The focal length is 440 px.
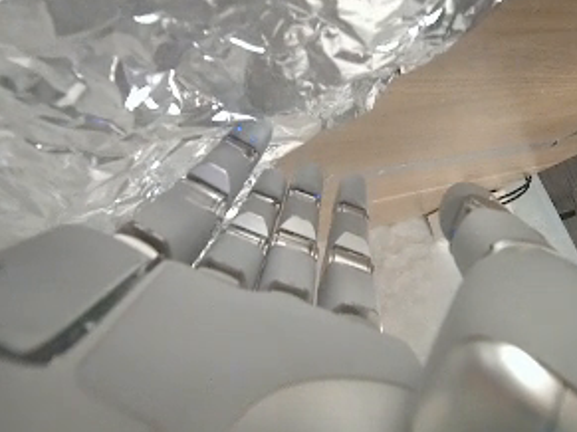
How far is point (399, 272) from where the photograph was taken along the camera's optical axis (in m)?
0.64

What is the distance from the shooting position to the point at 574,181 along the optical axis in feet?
5.64

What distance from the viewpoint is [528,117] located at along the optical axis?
36.1 centimetres

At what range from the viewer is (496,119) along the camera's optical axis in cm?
34.0

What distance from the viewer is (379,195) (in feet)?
1.48

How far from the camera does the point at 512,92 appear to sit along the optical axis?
292 mm

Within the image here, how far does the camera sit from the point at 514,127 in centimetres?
37.8

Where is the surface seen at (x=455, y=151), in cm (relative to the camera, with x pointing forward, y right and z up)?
(38.6, 15.1, 5.4)

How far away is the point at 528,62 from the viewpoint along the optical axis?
0.833ft

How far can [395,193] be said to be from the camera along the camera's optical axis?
1.538ft
